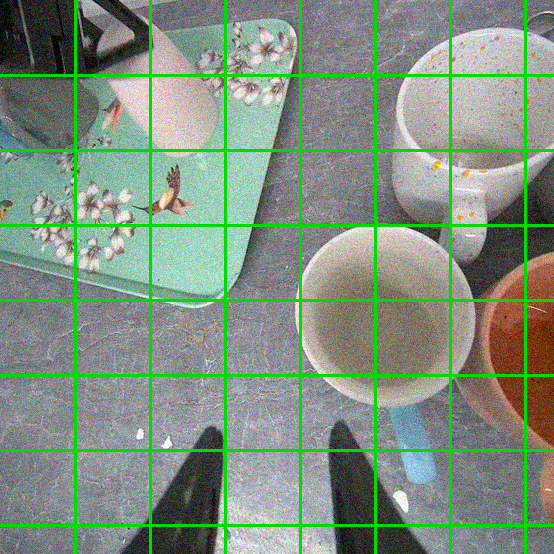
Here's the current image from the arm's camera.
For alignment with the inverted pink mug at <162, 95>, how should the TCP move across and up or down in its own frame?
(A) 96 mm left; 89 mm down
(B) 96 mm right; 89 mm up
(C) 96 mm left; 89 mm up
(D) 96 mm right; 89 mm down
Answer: (C) 96 mm left; 89 mm up
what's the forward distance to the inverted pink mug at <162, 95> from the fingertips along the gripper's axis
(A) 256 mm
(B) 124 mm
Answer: (A) 256 mm
